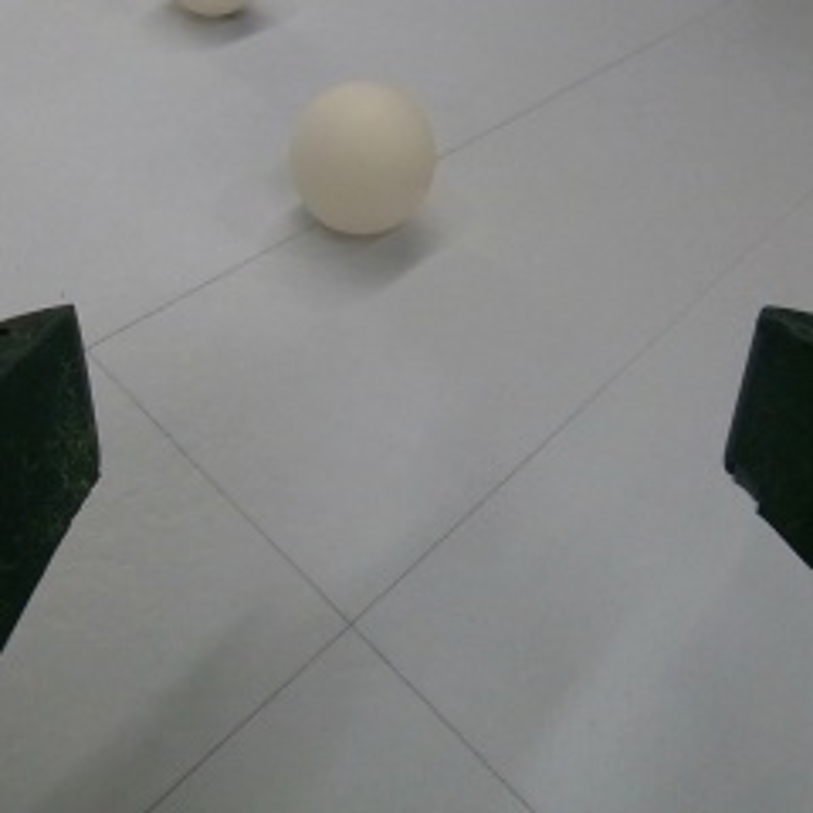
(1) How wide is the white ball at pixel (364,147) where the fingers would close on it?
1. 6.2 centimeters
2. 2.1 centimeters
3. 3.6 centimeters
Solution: 3
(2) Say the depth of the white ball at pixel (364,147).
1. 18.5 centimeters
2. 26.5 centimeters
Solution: 1
